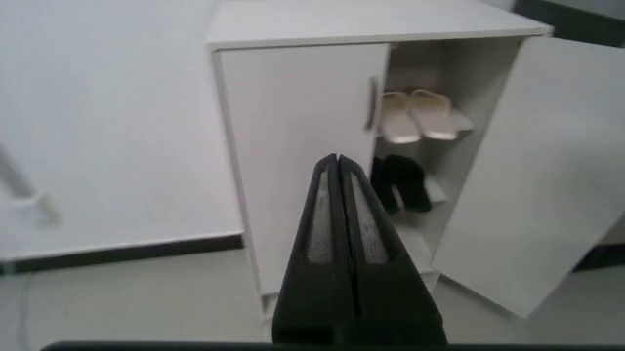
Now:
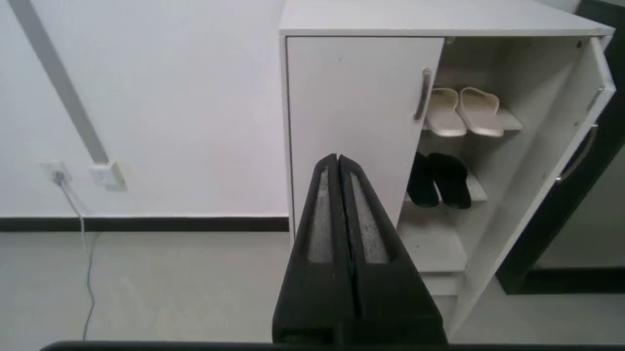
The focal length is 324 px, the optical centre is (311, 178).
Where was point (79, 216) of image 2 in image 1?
[5, 260]
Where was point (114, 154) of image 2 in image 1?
[39, 186]
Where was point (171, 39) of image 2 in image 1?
[92, 54]
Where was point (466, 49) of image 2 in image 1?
[413, 49]
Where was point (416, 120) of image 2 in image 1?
[368, 130]
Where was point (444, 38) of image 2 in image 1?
[388, 43]
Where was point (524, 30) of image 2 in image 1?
[468, 32]
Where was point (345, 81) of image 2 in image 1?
[287, 94]
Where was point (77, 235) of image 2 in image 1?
[6, 280]
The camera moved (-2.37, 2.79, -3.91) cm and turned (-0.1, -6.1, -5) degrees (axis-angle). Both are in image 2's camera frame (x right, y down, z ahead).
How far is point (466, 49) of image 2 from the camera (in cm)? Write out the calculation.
Match in image 1: (413, 49)
Lens distortion: small
Corrected for the turn = (413, 49) rotated by (0.1, 6.1, 5) degrees = (464, 54)
Shift in y = 54 − 49 = 5 px, too small to triangulate
Estimated depth ≈ 67.6 cm
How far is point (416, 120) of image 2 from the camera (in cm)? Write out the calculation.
Match in image 1: (368, 130)
Lens distortion: small
Corrected for the turn = (368, 130) rotated by (0.1, 6.1, 5) degrees = (409, 135)
Shift in y = 135 − 120 = 15 px
Pixels from centre = 135 − 178 = -43 px
Depth = (focal length × move down − pixels from centre × move ahead) ÷ shift = (324 × 2.79 − (-43) × (-3.91)) ÷ 15 = (903.96 − 168.13) ÷ 15 = 735.83 ÷ 15 = 49.1 cm
